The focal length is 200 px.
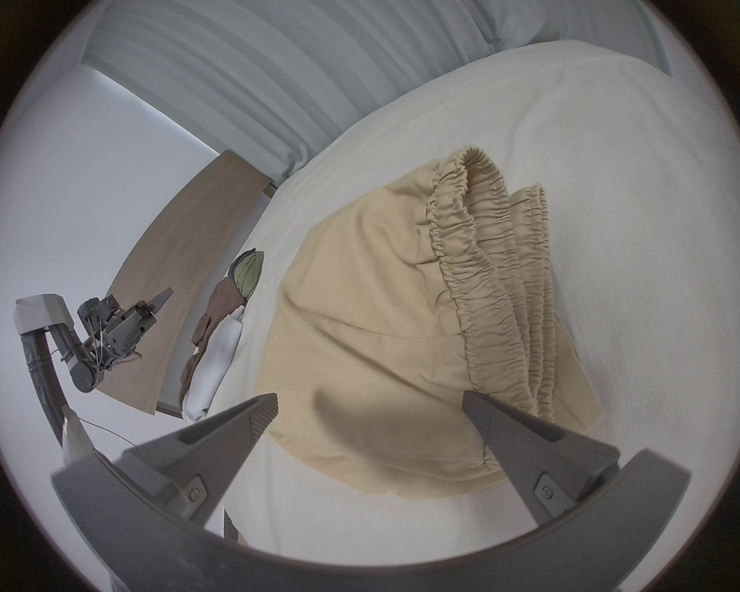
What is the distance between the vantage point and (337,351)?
134 millimetres

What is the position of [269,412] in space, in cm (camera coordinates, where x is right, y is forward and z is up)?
(-4.8, 8.2, -5.5)

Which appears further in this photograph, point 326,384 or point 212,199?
point 212,199

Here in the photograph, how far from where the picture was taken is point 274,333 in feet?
0.614

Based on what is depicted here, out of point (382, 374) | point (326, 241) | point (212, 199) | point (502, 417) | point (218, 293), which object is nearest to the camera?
point (502, 417)

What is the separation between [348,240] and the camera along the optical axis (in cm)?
17.2

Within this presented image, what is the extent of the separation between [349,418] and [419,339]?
0.066 metres

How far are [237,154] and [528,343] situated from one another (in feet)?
5.425

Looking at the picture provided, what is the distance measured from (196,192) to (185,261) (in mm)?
421

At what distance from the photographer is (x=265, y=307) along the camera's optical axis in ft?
1.149

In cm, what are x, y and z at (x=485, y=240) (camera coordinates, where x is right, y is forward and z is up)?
(6.2, 9.6, 3.0)

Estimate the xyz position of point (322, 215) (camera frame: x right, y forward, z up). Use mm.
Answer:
(-93, 374, 161)

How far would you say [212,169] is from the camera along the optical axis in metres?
0.886

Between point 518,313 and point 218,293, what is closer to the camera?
point 518,313

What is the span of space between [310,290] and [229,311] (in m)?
0.374

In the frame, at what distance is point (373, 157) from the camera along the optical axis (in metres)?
0.372

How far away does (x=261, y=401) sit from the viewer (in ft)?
0.253

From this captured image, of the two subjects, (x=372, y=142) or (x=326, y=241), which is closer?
(x=326, y=241)

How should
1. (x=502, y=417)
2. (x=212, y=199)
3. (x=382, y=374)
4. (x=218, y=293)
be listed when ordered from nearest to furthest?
(x=502, y=417)
(x=382, y=374)
(x=218, y=293)
(x=212, y=199)

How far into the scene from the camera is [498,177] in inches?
3.49

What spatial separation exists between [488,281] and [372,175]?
31.4cm

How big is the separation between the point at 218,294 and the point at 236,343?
24.1 cm

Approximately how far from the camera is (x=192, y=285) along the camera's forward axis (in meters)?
0.757
